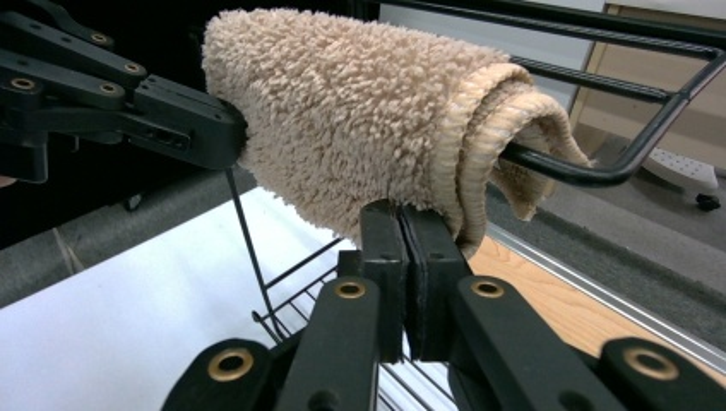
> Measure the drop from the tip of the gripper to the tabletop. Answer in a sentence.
The drop is 0.242 meters.
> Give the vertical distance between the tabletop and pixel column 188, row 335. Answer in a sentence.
It's 0.000 meters up.
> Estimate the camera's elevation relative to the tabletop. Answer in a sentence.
The camera is at 0.320 meters.
